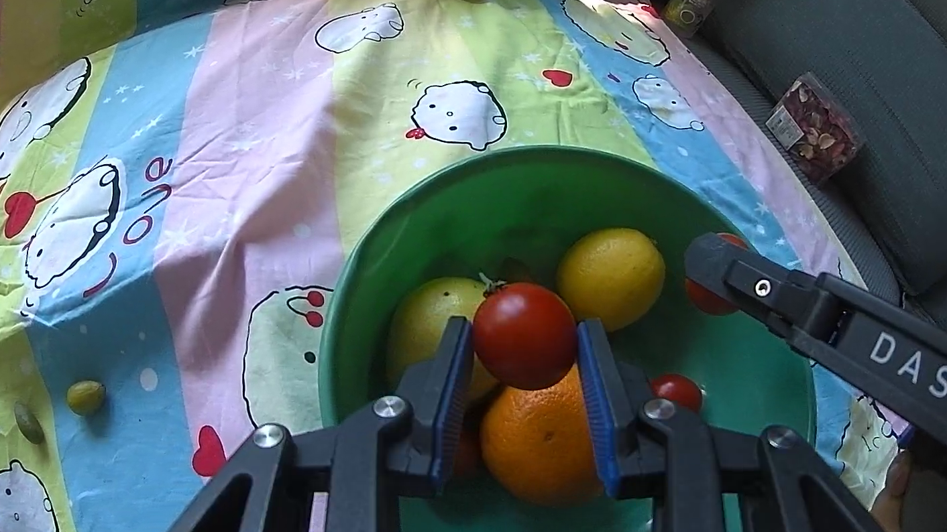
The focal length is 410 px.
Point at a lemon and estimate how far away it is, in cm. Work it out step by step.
Location: (612, 274)
Edges: (583, 237), (641, 316)
Apparent span = √((641 − 583)² + (316 − 237)²) = 98 px
True span ≈ 5.0 cm
Depth = focal length × true span ÷ apparent span = 410 × 5.0 ÷ 98 = 20.9 cm
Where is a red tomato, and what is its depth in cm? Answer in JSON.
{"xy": [522, 328], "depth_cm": 11.3}
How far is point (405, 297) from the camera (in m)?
0.166
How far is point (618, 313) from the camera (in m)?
0.196
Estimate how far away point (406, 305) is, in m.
0.160
